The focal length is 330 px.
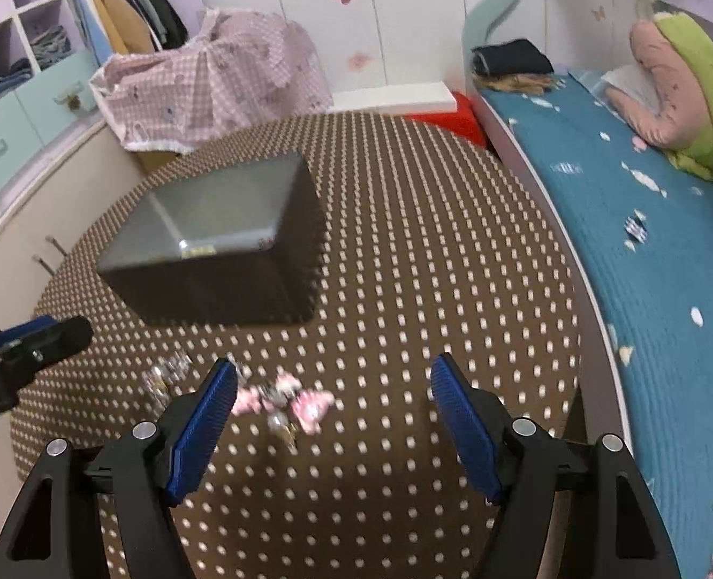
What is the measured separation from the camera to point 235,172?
21.3 cm

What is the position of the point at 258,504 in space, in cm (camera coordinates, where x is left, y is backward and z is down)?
(4.7, -13.8, 11.1)

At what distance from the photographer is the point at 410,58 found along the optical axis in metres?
1.248

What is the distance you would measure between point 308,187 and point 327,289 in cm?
7.0

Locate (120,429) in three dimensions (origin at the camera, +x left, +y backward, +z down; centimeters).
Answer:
(16.1, -17.1, 10.0)

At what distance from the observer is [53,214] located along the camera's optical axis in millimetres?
607

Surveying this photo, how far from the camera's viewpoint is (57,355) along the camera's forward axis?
0.354ft

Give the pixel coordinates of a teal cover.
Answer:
(658, 258)

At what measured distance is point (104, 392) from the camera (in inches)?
7.55

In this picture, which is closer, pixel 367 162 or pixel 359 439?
pixel 359 439

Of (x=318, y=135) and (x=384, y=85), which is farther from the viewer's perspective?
(x=384, y=85)

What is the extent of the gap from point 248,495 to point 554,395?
16.9cm

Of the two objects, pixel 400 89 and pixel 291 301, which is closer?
pixel 291 301

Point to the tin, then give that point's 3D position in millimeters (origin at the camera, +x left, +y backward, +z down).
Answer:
[219,247], at (70, -158, -21)

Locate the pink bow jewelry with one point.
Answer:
(288, 402)

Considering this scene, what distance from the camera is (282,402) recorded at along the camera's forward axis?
169 mm

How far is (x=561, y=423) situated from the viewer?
137mm

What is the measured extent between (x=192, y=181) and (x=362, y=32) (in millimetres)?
1433

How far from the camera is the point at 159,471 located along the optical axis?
0.059 meters

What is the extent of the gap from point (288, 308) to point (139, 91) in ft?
3.251
